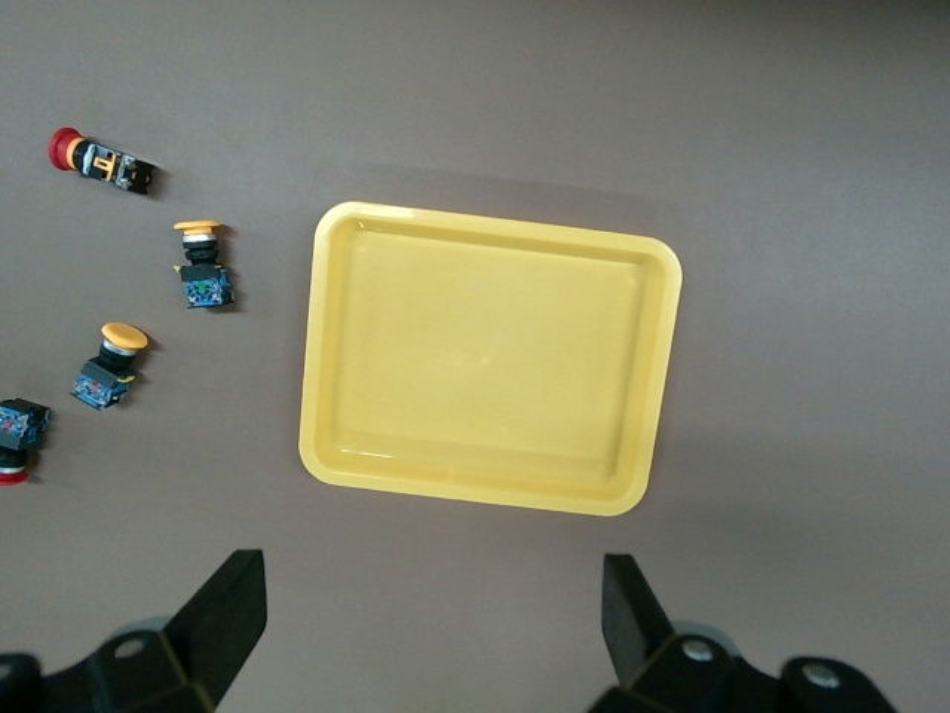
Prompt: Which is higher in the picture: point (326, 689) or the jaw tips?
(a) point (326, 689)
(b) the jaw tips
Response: (b)

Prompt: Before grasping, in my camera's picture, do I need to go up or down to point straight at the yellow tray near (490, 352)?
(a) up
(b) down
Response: (a)

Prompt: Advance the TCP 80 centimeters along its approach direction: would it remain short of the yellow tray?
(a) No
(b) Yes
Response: (a)

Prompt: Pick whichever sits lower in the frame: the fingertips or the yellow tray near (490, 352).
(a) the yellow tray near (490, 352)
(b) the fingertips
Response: (b)

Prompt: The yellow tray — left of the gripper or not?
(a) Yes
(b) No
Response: (b)

